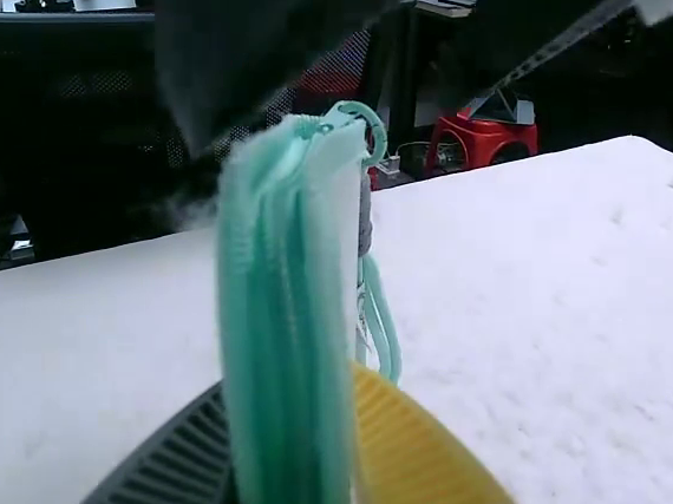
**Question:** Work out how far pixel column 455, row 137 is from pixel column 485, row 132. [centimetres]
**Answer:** 17.8 cm

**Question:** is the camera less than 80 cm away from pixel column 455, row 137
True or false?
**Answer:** false

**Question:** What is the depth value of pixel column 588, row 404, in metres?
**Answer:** 0.334 m

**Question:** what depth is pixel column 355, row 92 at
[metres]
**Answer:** 0.636 m

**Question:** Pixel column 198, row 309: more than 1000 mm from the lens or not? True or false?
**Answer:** false

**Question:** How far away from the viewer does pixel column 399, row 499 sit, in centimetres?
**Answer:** 8.7 cm

